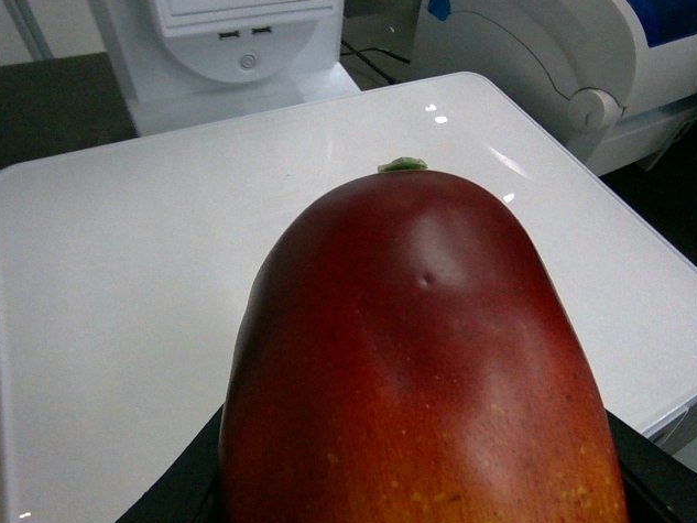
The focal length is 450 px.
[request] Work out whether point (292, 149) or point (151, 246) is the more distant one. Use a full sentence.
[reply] From the camera's viewpoint, the farther of point (292, 149) and point (151, 246) is point (292, 149).
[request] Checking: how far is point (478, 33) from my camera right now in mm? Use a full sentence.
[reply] Looking through the camera, point (478, 33) is about 370 millimetres away.
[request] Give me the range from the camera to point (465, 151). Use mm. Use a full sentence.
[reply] Point (465, 151) has a depth from the camera of 315 millimetres.
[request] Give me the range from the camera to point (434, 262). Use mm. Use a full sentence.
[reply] The camera sees point (434, 262) at a depth of 69 millimetres.
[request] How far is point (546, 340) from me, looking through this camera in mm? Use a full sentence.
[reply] Measured from the camera, point (546, 340) is 61 millimetres away.
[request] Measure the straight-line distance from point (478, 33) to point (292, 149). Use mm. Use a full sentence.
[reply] A straight line from point (478, 33) to point (292, 149) would be 197 millimetres long.
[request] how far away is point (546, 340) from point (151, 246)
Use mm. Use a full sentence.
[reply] The distance from point (151, 246) to point (546, 340) is 235 millimetres.
